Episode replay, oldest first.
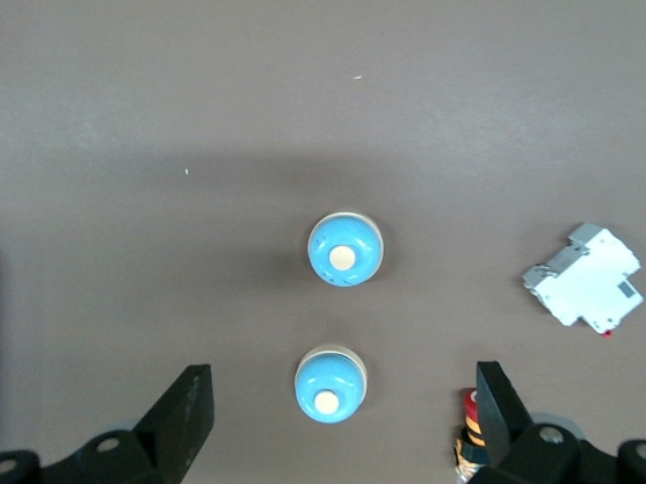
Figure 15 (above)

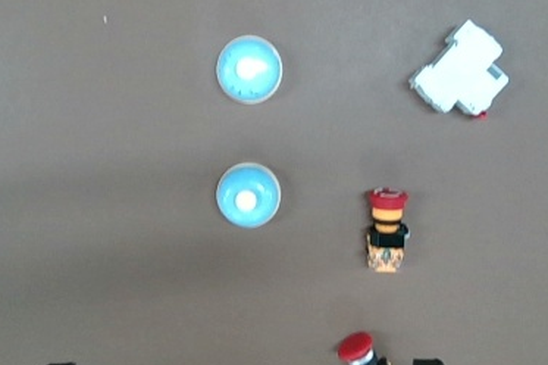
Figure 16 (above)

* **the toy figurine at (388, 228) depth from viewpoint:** 548 millimetres
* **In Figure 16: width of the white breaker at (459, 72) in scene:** 82 millimetres
